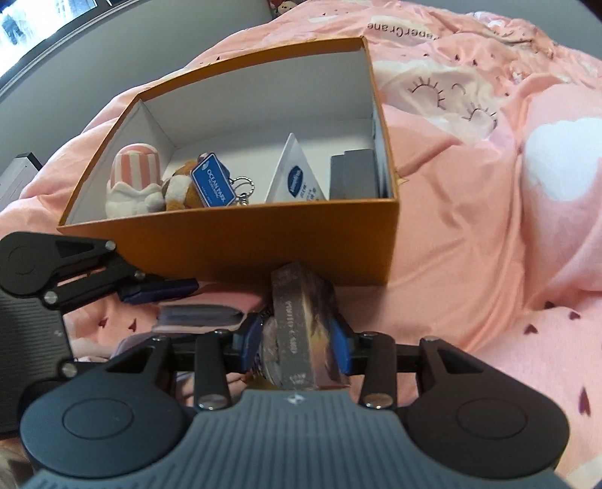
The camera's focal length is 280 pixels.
nearer the camera? the point at (107, 120) or the point at (469, 461)

The point at (469, 461)

Which one is more distant from the lens: the point at (59, 242) or the point at (385, 372)?

The point at (59, 242)

the camera and the point at (269, 195) less than 350 mm apart?

Yes

Checking: how far is the point at (369, 244) from my camera right now?

~165 mm

